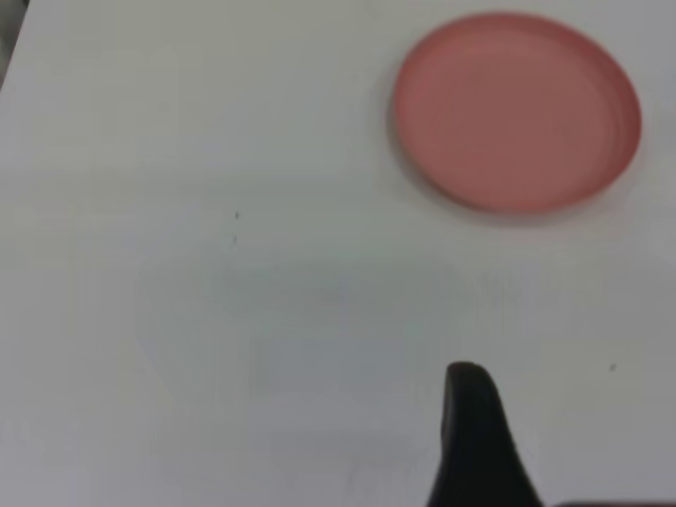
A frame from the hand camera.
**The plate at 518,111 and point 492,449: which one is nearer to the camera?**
point 492,449

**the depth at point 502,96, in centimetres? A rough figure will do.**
55

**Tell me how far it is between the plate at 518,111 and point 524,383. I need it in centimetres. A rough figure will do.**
23

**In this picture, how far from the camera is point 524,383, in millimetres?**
454

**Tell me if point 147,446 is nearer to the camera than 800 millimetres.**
Yes

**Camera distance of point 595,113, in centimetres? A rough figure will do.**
55

